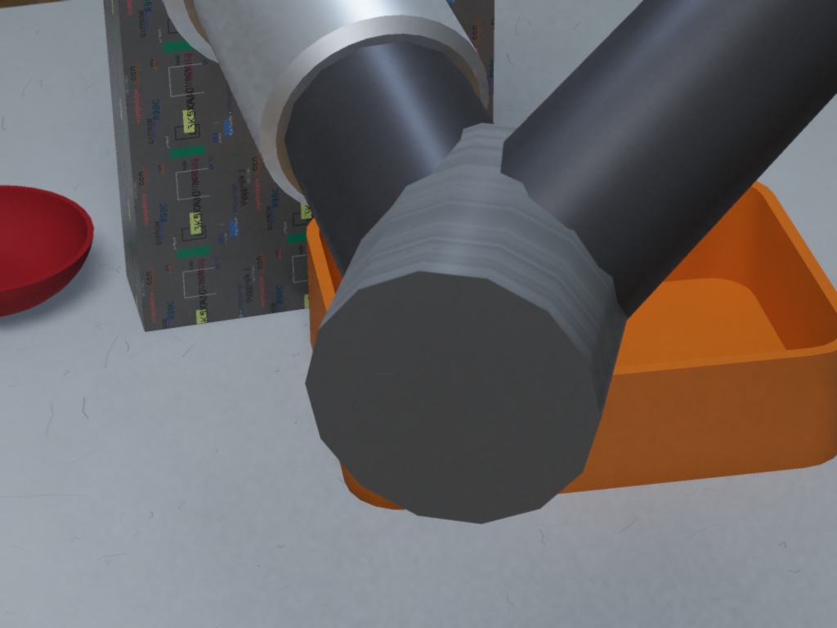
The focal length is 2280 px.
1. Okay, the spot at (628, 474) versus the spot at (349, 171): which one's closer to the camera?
spot at (349, 171)
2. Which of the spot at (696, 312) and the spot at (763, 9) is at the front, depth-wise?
spot at (763, 9)
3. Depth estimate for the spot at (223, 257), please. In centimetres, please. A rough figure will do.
106
